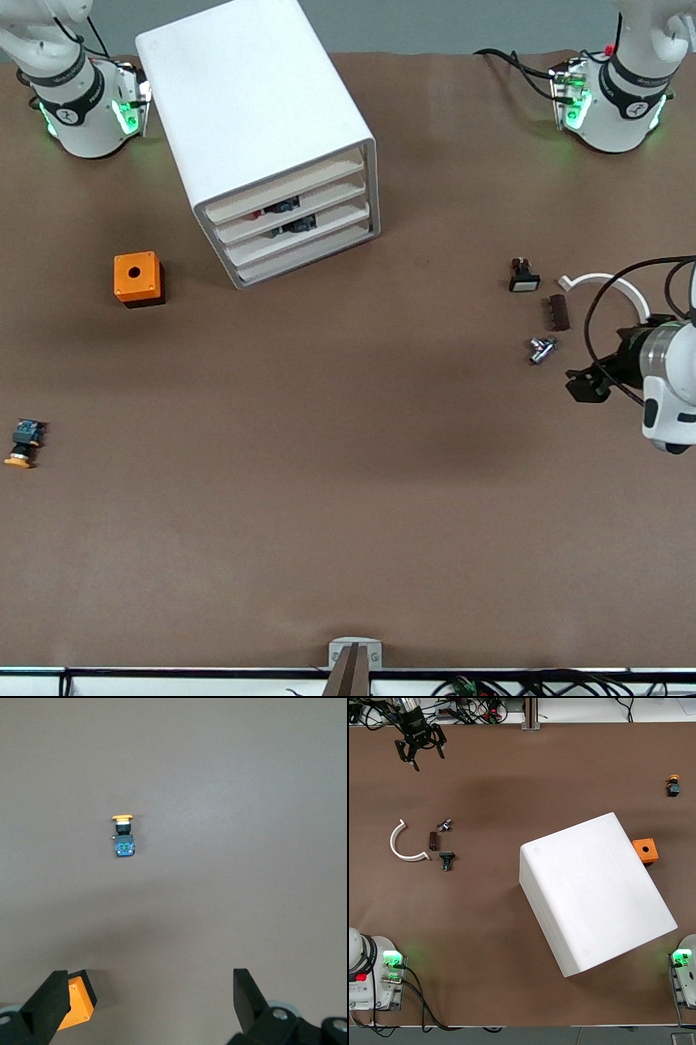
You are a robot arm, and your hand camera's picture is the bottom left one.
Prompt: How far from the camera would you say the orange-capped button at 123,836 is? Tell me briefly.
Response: Roughly 0.526 meters.

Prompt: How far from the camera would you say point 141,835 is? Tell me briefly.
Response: Roughly 0.554 meters.

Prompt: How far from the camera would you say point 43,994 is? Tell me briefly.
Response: Roughly 0.121 meters.

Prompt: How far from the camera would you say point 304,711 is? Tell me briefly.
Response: Roughly 0.538 meters.

